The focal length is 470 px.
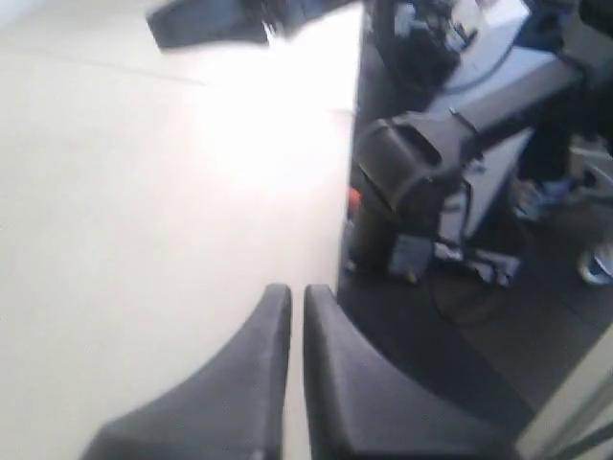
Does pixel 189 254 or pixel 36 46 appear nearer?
pixel 189 254

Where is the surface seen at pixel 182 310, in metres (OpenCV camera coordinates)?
(-0.127, 0.106, 0.492)

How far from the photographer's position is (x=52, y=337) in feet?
1.510

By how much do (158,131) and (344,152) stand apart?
0.932 ft

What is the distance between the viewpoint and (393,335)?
20.88 inches

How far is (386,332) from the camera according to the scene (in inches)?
20.90

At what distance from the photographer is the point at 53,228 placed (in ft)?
1.840

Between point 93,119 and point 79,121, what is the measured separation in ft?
0.066

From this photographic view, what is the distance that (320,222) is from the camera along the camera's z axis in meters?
0.600

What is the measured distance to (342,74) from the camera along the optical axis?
0.899 metres

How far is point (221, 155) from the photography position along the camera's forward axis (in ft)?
2.253

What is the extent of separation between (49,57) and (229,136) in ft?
1.314

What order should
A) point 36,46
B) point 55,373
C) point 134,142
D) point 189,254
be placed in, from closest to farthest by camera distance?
point 55,373 < point 189,254 < point 134,142 < point 36,46

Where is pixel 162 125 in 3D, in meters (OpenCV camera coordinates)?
(-0.220, -0.129, 0.732)

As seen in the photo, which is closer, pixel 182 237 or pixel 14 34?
pixel 182 237

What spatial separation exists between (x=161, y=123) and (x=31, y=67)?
0.947ft

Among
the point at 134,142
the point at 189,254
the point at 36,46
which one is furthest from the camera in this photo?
the point at 36,46

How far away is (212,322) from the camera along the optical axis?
48.4 centimetres

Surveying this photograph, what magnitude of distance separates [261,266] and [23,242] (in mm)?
272

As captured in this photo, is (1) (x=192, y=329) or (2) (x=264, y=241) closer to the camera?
(1) (x=192, y=329)

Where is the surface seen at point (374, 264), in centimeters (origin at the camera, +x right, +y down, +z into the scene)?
(8.3, 6.7, 56.8)

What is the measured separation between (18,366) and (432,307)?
443 millimetres

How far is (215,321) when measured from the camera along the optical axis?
0.485 metres
